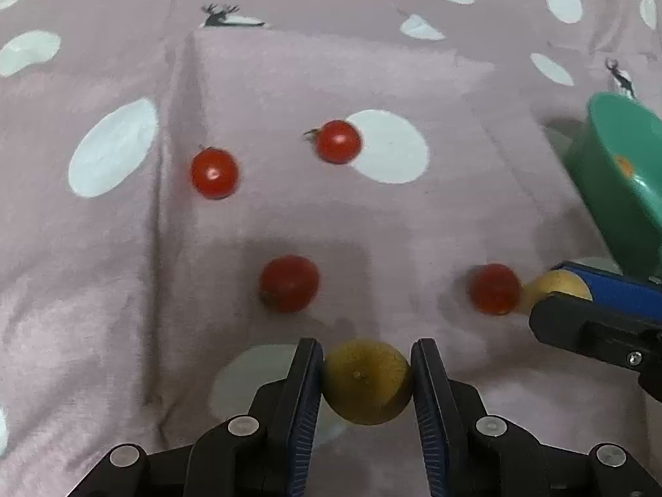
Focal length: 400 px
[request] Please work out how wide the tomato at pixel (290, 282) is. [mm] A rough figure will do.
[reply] Probably around 29 millimetres.
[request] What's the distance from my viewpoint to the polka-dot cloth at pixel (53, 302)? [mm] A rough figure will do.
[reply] Its depth is about 142 millimetres.
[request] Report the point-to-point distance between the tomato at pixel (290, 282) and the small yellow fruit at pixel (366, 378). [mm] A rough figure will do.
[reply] ~89 millimetres
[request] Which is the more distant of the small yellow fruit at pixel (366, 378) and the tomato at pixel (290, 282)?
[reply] The more distant is the tomato.
